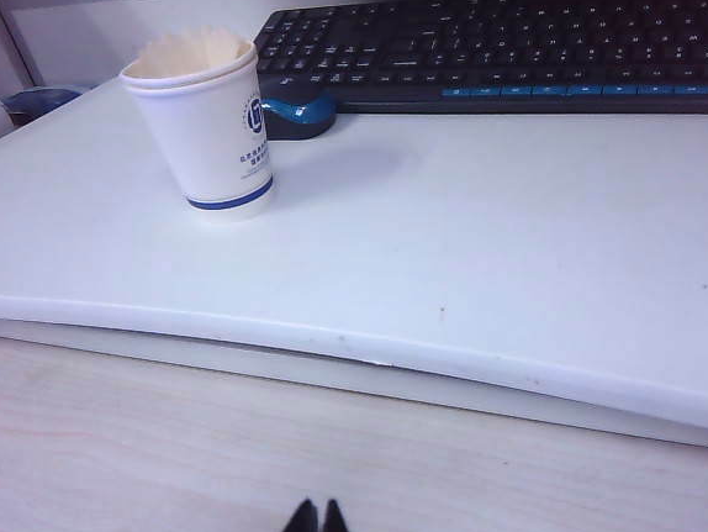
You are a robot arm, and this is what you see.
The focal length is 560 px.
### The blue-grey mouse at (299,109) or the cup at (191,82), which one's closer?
The cup.

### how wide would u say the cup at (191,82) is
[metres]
Roughly 0.062 metres.

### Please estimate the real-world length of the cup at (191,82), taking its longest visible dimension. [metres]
Roughly 0.108 metres.

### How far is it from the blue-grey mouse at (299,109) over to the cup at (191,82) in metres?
Roughly 0.145 metres.

